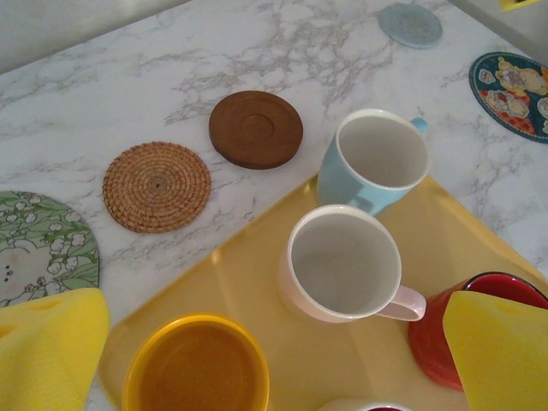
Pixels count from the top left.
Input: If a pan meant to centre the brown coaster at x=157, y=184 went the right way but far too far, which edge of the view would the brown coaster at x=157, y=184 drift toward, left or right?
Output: Right
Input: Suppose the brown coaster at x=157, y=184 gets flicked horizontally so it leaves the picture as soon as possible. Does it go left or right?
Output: Left
